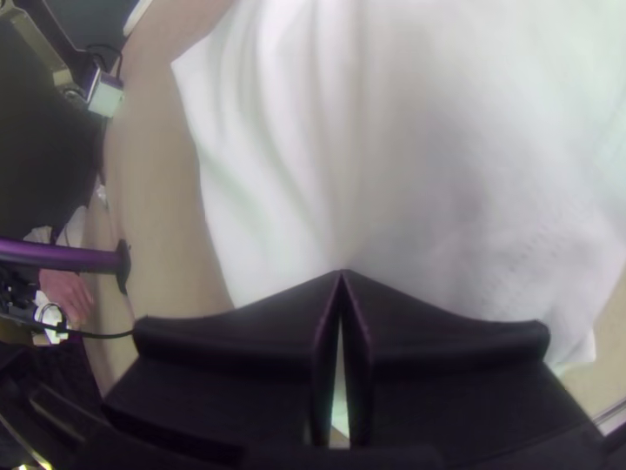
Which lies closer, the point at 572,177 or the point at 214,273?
the point at 572,177

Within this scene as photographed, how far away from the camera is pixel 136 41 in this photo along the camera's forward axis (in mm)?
455

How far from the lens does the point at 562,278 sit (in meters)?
0.087

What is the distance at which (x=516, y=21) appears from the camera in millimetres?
93

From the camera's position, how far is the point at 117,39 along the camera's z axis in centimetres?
64.1

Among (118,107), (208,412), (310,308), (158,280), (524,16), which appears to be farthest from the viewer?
(118,107)

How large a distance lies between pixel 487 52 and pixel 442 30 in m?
0.025

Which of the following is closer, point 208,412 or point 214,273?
point 208,412

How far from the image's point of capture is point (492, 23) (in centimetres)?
9.9

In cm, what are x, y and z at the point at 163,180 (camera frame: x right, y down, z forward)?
(-14.7, -4.8, 26.1)

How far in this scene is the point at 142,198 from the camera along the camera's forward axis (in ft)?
0.954

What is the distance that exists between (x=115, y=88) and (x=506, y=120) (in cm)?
58.2

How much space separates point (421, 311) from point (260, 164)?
0.413 ft

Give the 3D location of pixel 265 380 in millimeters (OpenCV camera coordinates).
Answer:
(-7, 22, 40)

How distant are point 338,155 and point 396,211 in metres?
0.041

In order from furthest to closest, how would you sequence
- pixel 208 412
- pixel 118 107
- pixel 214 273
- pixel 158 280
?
pixel 118 107 → pixel 158 280 → pixel 214 273 → pixel 208 412

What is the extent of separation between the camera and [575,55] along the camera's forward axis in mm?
78

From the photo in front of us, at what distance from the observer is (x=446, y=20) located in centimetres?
11.0

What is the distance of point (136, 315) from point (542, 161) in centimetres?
37.4

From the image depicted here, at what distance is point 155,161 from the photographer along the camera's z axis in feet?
0.911

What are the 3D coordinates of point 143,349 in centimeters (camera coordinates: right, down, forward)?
(-2.9, 2.0, 4.3)

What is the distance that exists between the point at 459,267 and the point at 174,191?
0.761 feet

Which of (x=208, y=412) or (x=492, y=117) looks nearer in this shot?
(x=208, y=412)
